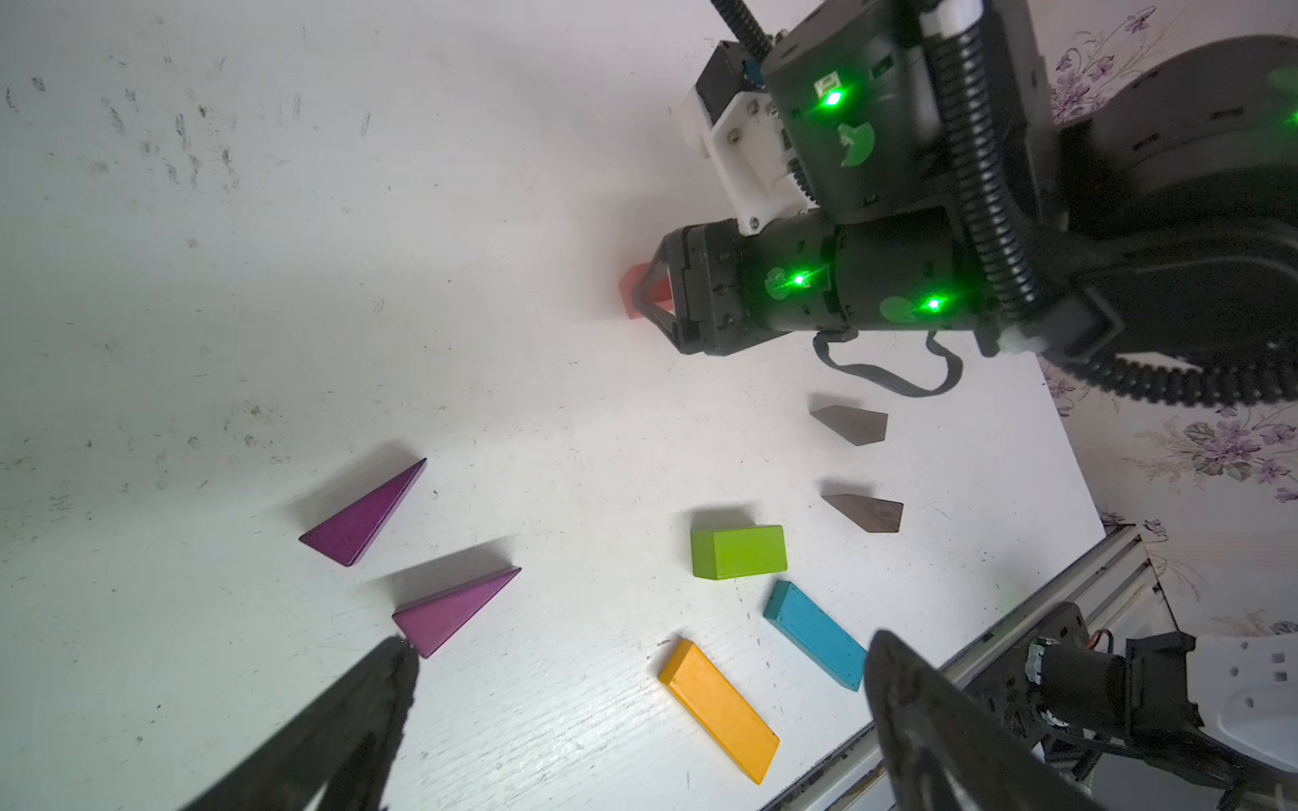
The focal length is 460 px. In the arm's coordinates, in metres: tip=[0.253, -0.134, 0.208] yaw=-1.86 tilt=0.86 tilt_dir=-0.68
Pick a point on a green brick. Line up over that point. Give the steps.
Green brick: pixel (732, 553)
Spot straight below the gripper: (505, 590)
Gap right in the picture ≈ 0.144 m
Gap up in the picture ≈ 0.020 m
Picture right, in the arm's axes = (cos(yaw), sin(yaw)) = (cos(-1.86), sin(-1.86)) = (-0.285, -0.958)
Picture up, in the arm's axes = (-sin(yaw), cos(yaw)) = (0.958, -0.285)
Move = gap right * picture right + gap up * picture up = 0.144 * (-0.285, -0.958) + 0.020 * (0.958, -0.285) = (-0.022, -0.144) m
New position = tip + move = (0.253, -0.134) + (-0.022, -0.144) = (0.231, -0.278) m
Length of the move = sqrt((-0.022)^2 + (-0.144)^2) = 0.146 m
Lined up already (within 0.02 m)? 0.146 >= 0.02, so no
